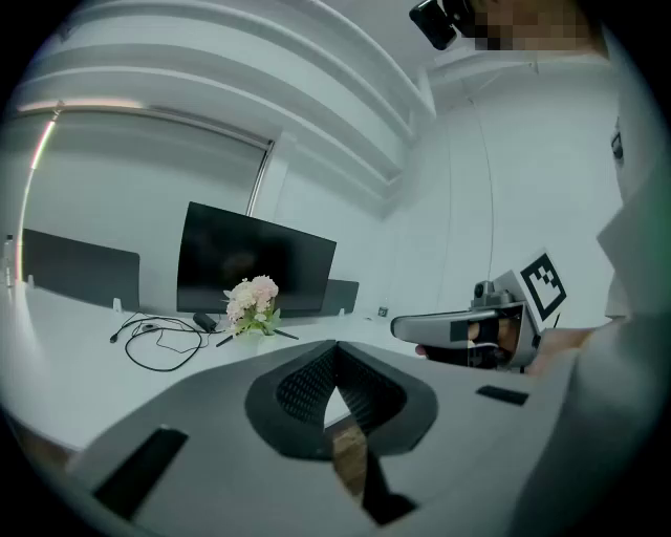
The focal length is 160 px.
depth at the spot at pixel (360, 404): 7.3 centimeters
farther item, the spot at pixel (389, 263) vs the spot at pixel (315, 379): the spot at pixel (389, 263)
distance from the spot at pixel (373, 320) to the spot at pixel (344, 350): 105.1 centimeters
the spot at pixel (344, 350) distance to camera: 9.1 centimeters
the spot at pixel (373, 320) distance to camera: 105.7 centimeters
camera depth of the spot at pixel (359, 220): 111.0 centimeters
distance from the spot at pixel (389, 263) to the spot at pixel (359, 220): 41.2 centimeters
